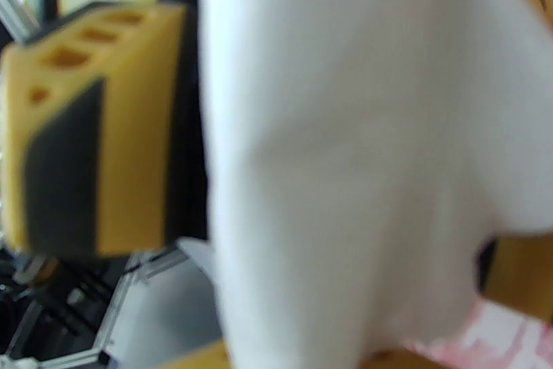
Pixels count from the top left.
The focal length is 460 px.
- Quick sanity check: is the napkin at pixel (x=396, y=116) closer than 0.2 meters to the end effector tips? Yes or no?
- Yes.
